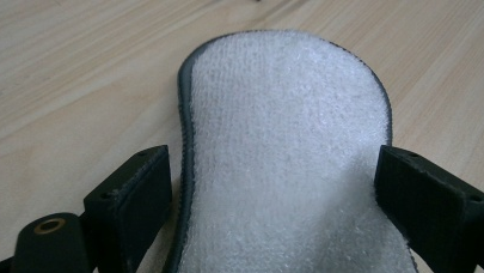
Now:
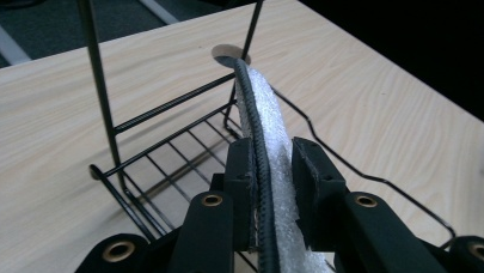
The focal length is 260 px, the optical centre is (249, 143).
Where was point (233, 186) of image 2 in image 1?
on the gripper
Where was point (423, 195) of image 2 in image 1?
out of view
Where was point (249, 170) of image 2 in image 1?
on the gripper
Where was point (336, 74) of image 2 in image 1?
out of view
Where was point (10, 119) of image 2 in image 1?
out of view
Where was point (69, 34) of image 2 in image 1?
out of view
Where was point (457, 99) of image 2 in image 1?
out of view
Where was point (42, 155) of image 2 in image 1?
out of view
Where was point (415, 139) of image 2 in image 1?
out of view
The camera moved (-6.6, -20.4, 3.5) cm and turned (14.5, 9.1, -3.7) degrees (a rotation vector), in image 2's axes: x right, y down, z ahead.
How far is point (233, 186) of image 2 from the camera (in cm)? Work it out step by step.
Match in image 1: it moves with the camera, so can't triangulate
Depth ≈ 7.7 cm
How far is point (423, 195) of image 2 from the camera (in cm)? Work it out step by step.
Match in image 1: out of view, so can't triangulate
Depth ≈ 26.8 cm
